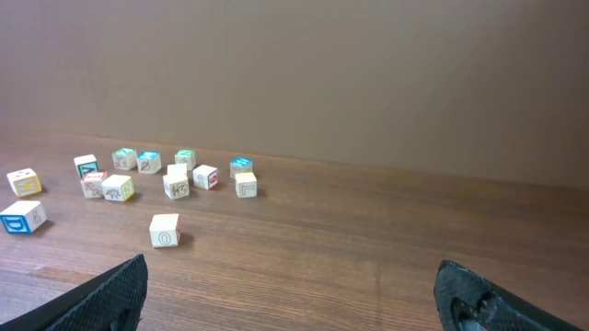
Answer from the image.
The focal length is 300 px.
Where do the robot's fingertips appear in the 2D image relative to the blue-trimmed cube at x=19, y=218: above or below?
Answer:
below
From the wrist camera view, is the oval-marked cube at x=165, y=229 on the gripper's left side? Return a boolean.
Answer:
true
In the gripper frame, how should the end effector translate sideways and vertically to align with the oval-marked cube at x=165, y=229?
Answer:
left 0.154 m, down 0.149 m
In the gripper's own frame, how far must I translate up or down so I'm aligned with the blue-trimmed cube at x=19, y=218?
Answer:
down 0.144 m
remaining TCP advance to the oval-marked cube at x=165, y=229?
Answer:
approx. 0.221 m
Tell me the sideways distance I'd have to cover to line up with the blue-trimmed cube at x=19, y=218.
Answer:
left 0.342 m
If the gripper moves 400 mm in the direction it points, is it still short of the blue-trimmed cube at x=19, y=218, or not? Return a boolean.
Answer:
false
